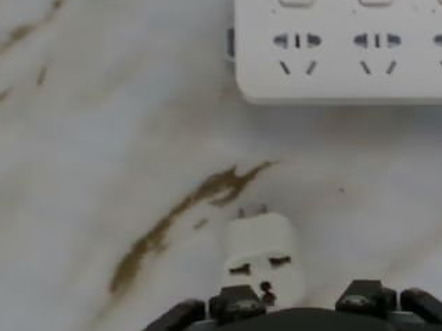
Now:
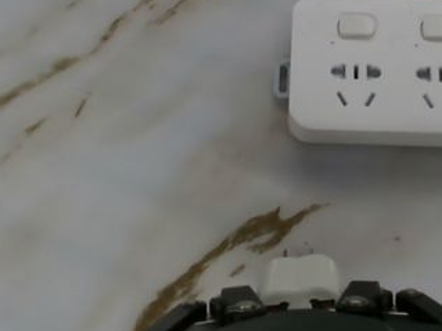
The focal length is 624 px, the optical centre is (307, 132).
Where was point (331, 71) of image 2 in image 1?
[274, 40]
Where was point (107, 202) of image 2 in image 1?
[75, 166]
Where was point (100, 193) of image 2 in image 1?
[68, 157]
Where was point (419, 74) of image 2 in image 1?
[356, 40]
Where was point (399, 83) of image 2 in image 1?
[338, 51]
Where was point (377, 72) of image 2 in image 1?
[317, 40]
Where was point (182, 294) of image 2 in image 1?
[152, 246]
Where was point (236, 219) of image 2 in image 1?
[194, 177]
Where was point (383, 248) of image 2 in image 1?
[326, 198]
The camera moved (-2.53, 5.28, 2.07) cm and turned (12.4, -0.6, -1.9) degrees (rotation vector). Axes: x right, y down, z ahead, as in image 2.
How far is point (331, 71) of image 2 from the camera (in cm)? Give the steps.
Same point in image 1: (274, 40)
Lens distortion: small
Corrected for the turn = (274, 40) rotated by (-12.4, 0.6, 1.9) degrees = (282, 175)
Parallax in y = 175 - 71 = 104 px
Pixels from centre = 175 - 132 = 43 px
Depth = (focal length * move down - pixels from centre * move ahead) / parallax = (624 * 5.28 - 43 * 2.07) / 104 = (3294.72 - 89.01) / 104 = 3205.71 / 104 = 30.8 cm
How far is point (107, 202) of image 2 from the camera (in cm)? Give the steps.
Same point in image 1: (75, 166)
Lens distortion: small
Corrected for the turn = (75, 166) rotated by (-12.4, 0.6, 1.9) degrees = (71, 297)
Parallax in y = 297 - 202 = 95 px
Pixels from centre = 297 - 132 = 165 px
Depth = (focal length * move down - pixels from centre * move ahead) / parallax = (624 * 5.28 - 165 * 2.07) / 95 = (3294.72 - 341.55) / 95 = 2953.17 / 95 = 31.1 cm
